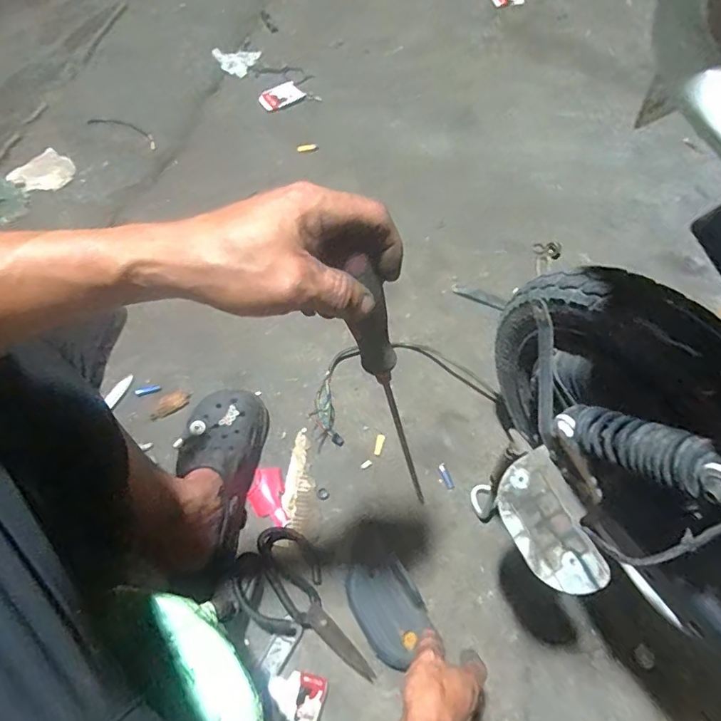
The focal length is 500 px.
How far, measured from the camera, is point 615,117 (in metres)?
0.992

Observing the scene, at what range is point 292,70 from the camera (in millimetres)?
1003

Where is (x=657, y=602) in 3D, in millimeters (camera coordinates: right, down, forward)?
(262, 214, 446)

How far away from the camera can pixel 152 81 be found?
0.937 metres

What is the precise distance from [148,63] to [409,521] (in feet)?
3.130

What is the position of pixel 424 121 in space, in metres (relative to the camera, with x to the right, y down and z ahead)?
(0.122, -0.453, 0.955)

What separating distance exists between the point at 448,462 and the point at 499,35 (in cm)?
93.6

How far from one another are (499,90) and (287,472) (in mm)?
857

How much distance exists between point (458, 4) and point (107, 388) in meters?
1.076

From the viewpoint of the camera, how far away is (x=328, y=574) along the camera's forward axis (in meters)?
0.650

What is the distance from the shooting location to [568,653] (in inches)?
25.62

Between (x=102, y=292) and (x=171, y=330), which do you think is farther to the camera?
(x=171, y=330)

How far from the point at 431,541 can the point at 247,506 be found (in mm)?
249

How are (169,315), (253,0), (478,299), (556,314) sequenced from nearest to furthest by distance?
(556,314) → (169,315) → (478,299) → (253,0)

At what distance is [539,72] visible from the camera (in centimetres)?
104.3

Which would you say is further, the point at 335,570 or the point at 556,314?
the point at 335,570

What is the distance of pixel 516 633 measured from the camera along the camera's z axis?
65.9 cm

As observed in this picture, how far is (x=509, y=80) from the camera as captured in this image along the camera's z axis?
102.8cm

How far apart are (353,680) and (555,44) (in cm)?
124.2

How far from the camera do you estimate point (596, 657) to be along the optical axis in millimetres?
649

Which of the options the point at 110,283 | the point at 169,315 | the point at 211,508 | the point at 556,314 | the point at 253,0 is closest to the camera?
the point at 110,283

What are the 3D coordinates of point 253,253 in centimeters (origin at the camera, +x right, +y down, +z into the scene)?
(-5.3, -5.3, 25.0)

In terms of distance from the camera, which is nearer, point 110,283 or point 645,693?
point 110,283
